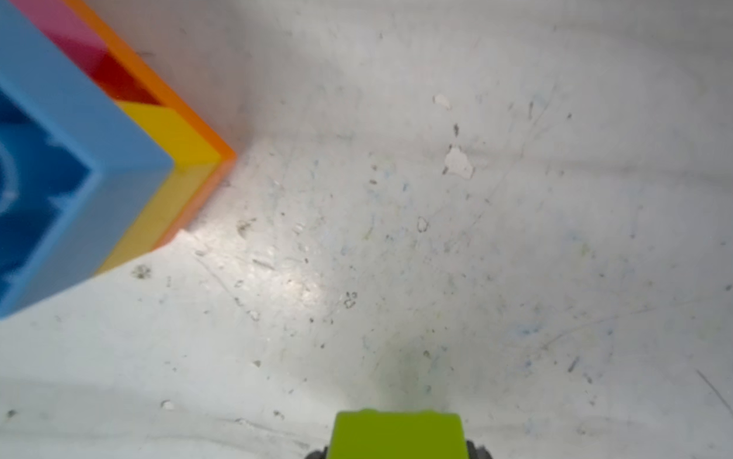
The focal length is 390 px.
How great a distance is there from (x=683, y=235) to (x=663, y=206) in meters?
0.010

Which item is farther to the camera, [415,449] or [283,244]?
[283,244]

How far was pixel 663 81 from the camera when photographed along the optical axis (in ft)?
0.319

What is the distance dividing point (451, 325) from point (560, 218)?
4.2 cm

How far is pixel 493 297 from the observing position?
0.113 metres

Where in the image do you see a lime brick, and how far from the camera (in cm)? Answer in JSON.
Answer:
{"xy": [399, 433], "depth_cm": 8.8}

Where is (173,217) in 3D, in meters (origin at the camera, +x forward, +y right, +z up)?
(0.101, -0.047, 0.002)

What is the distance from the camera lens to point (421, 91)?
10.4cm

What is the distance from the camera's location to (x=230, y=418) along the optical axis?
0.129 metres

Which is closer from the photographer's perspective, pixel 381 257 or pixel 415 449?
pixel 415 449

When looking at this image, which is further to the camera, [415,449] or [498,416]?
[498,416]

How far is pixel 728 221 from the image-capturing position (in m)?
0.102

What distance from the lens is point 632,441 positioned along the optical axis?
0.117m

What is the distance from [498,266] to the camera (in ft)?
0.364

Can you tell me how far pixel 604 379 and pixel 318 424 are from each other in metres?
0.091

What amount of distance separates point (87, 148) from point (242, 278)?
0.059 meters

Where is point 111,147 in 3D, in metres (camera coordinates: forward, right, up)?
(0.071, -0.042, 0.013)

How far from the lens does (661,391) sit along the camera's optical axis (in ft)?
0.371
